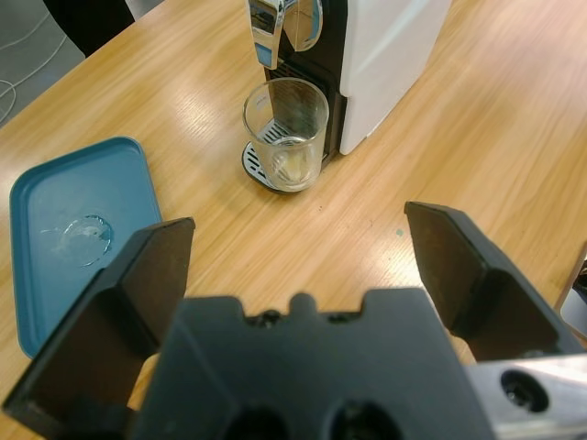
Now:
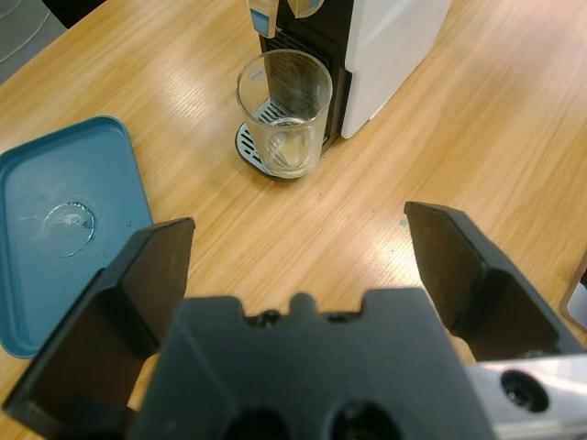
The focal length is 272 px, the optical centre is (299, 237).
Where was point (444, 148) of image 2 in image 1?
[437, 163]
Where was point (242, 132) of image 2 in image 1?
[248, 150]
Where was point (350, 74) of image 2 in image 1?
[346, 98]
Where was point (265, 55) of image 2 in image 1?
[269, 83]
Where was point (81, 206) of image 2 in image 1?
[99, 219]
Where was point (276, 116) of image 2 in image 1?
[279, 136]
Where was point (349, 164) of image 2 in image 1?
[348, 178]
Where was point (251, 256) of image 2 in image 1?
[256, 264]
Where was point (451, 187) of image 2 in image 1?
[445, 198]
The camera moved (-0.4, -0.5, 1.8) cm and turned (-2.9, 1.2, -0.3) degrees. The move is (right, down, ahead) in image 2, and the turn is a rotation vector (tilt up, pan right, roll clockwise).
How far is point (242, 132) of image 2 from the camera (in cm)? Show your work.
Match in image 1: (248, 150)
Lens distortion: small
Corrected for the turn = (248, 150) rotated by (2.9, -1.2, 0.3) degrees = (242, 134)
Disparity in y = 134 - 132 = 2 px, too small to triangulate
Depth ≈ 29.0 cm
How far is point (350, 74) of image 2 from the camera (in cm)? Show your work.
Match in image 1: (346, 98)
Lens distortion: small
Corrected for the turn = (346, 98) rotated by (2.9, -1.2, 0.3) degrees = (342, 81)
Disparity in x = 342 - 350 = -8 px, too small to triangulate
Depth ≈ 21.9 cm
